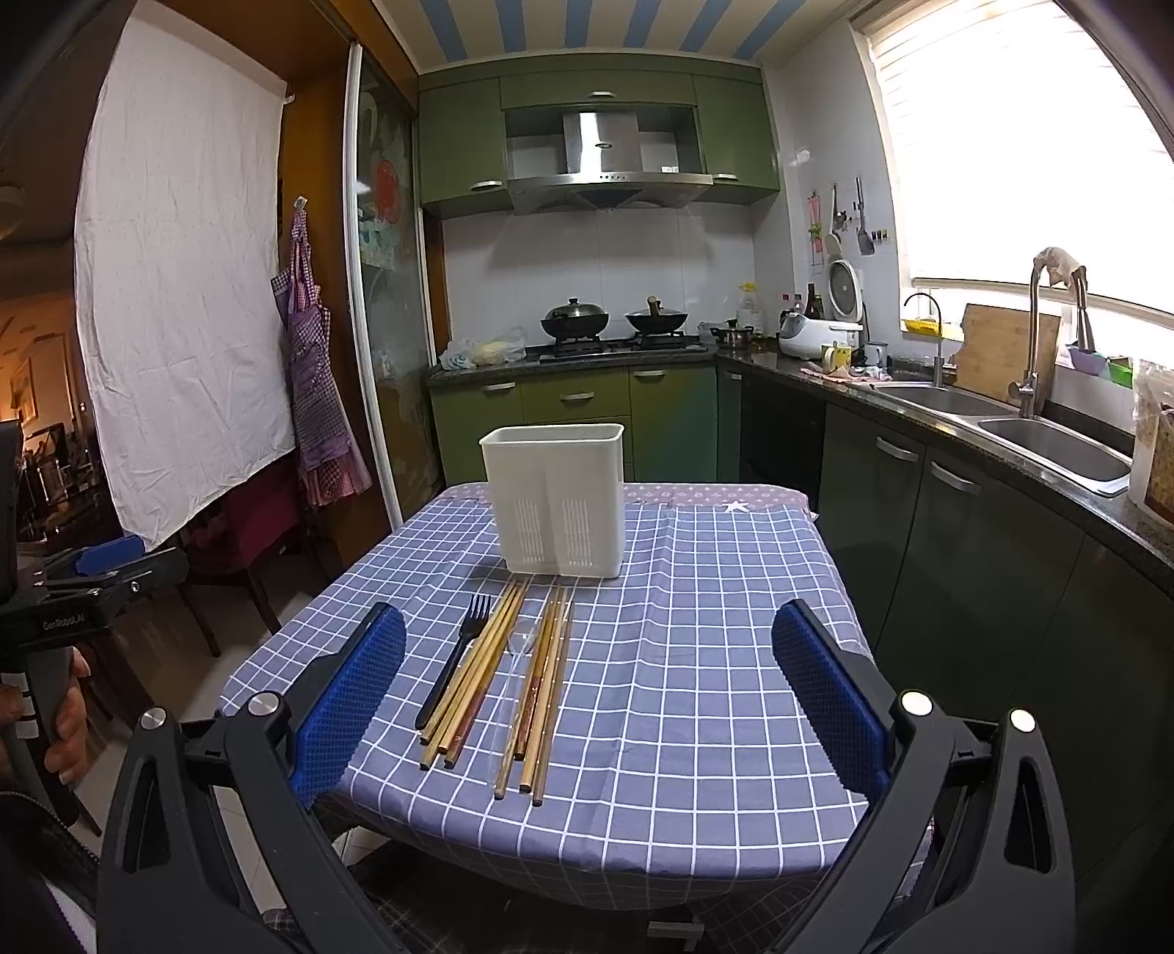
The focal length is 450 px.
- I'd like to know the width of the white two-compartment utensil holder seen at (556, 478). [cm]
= 14.0
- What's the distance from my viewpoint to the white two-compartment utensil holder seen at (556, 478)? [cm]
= 45.2
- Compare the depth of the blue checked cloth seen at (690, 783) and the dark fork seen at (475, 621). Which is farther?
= dark fork
